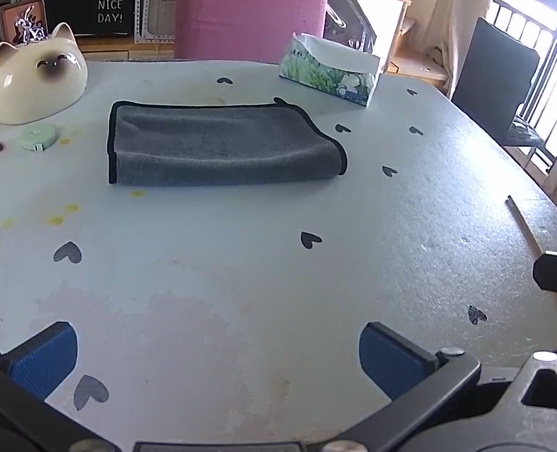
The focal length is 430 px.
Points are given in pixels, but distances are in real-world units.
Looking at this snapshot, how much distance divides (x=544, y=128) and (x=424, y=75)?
0.892 meters

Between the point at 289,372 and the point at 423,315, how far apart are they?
0.160 m

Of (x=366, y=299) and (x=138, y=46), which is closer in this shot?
(x=366, y=299)

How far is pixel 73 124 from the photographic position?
53.3 cm

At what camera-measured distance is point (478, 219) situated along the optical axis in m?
0.565

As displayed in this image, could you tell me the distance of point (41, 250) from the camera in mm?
366

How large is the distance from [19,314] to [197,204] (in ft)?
0.732

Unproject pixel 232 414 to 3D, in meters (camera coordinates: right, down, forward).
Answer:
(-0.032, 0.142, 0.299)

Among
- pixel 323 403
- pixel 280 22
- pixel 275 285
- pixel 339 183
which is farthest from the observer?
pixel 280 22

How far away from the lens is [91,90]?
0.607 meters

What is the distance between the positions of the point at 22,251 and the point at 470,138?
77.0 centimetres

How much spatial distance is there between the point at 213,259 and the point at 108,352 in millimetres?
140

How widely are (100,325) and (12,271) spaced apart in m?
0.107

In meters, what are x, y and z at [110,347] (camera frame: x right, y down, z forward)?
(-0.132, 0.099, 0.314)

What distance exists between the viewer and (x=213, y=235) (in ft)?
1.417

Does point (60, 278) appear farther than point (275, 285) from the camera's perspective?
No

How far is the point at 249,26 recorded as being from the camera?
73.89 inches

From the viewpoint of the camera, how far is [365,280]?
433mm

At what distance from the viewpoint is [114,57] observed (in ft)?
6.515

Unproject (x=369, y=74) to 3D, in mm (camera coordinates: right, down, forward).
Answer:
(165, -263, 707)

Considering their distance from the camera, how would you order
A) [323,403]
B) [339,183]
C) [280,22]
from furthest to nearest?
[280,22], [339,183], [323,403]

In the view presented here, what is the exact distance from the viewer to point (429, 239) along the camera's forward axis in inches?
19.94
